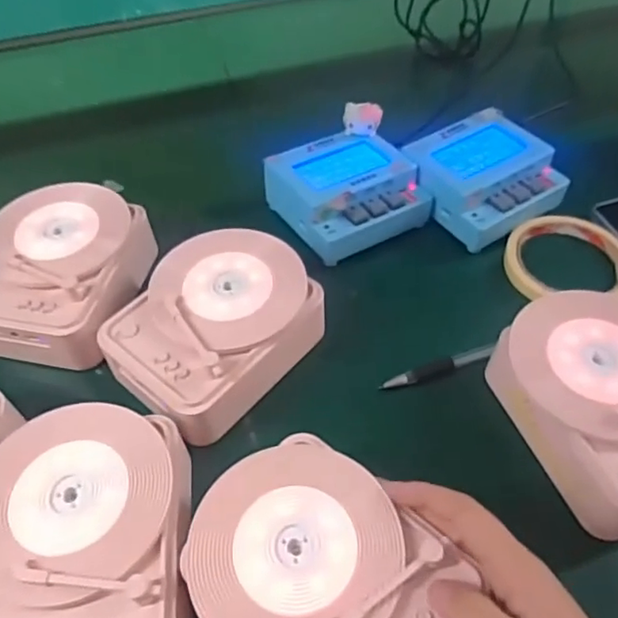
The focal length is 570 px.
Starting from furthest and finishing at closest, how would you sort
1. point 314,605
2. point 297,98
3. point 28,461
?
1. point 297,98
2. point 28,461
3. point 314,605

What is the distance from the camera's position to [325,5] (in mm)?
679

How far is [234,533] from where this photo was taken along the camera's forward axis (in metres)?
0.277

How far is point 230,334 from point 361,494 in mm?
126

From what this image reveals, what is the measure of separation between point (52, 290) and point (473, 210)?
1.013 feet

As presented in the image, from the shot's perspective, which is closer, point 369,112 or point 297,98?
point 369,112

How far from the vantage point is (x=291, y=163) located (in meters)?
0.458

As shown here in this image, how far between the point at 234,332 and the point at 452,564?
0.177 meters

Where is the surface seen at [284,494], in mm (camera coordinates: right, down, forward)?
(-13, 93, 289)

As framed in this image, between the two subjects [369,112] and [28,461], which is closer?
[28,461]

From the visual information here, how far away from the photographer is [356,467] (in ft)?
0.978

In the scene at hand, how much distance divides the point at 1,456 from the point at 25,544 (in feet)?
0.171

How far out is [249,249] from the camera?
39.1 cm

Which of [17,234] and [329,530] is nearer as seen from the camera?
[329,530]

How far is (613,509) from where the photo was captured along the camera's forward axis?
296 millimetres

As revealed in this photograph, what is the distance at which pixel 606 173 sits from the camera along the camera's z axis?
585 millimetres

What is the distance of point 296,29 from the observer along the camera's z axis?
0.675 m

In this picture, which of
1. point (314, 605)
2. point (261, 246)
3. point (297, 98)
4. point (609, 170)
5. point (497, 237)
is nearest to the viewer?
point (314, 605)

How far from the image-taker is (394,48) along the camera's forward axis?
0.693 meters

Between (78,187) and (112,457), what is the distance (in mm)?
230

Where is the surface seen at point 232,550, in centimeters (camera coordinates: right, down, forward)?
(-3.6, 11.4, 27.2)

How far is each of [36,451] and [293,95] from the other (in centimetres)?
49.7

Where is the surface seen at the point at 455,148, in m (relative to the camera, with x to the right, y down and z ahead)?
(0.120, -0.131, 0.470)
